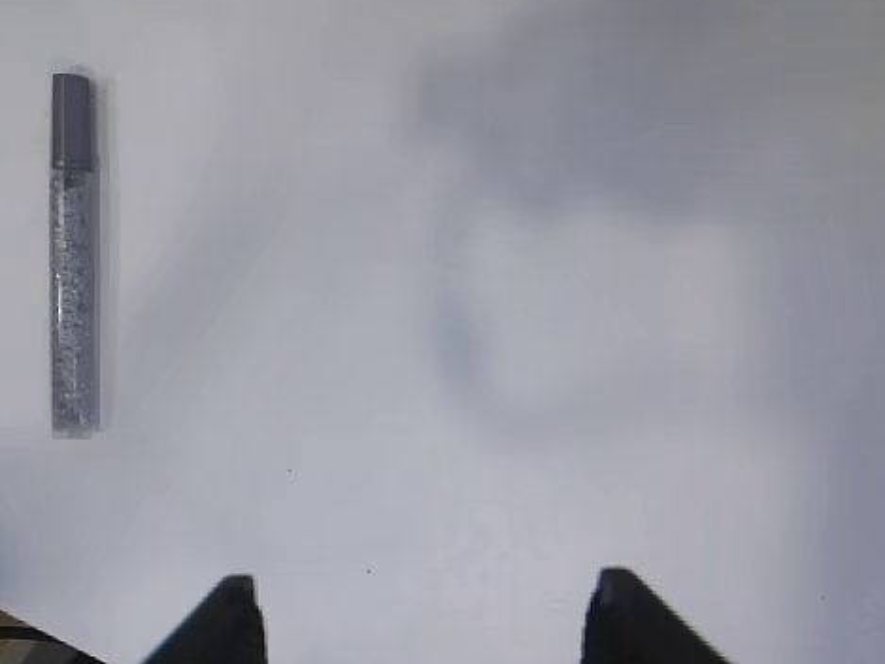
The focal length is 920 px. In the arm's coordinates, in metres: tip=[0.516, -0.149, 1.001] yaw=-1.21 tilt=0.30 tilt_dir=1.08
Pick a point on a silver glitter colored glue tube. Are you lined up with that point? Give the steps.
Silver glitter colored glue tube: at (72, 138)
Where the gripper would land: (525, 355)
Gap right in the picture ≈ -0.164 m
Gap up in the picture ≈ 0.076 m
Picture right, in the arm's axes = (cos(yaw), sin(yaw)) = (cos(-1.21), sin(-1.21)) = (0.353, -0.936)
Picture up, in the arm's axes = (-sin(yaw), cos(yaw)) = (0.936, 0.353)
Move = gap right × picture right + gap up × picture up = -0.164 × (0.353, -0.936) + 0.076 × (0.936, 0.353) = (0.013, 0.180) m
Target = tip + move = (0.516, -0.149) + (0.013, 0.180) = (0.529, 0.031) m
Length of the move = √(0.013² + 0.180²) = 0.180 m
Lined up (within 0.02 m)? 0.180 ≥ 0.02, so no
